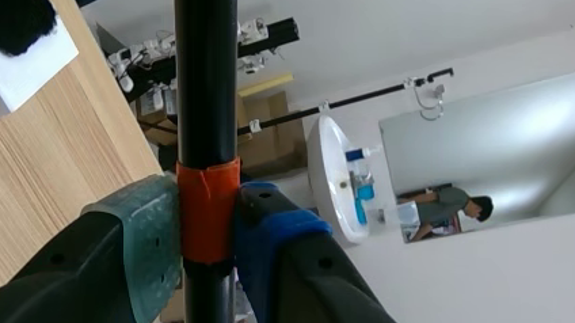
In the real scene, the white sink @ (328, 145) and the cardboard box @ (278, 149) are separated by 313mm, point to point.
